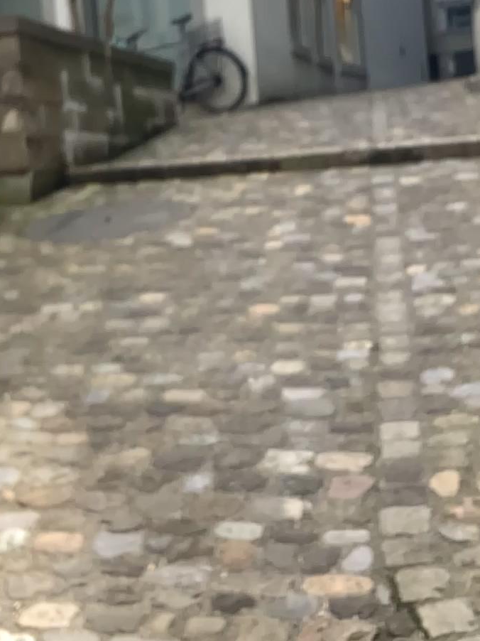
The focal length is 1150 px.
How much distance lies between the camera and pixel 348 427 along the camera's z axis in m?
2.52

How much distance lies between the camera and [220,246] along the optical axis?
4094 millimetres

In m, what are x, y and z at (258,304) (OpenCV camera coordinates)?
(0.05, -0.05, 3.39)

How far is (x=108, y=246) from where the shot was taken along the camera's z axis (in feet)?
13.9

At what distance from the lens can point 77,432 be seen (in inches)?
104

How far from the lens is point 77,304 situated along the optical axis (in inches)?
140

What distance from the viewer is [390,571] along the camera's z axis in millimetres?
1950

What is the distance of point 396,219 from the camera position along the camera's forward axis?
4.25m

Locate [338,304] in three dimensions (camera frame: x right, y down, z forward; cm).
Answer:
(28, -5, 332)

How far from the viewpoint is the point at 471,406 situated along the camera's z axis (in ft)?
8.28

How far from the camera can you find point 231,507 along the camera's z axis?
7.33 feet
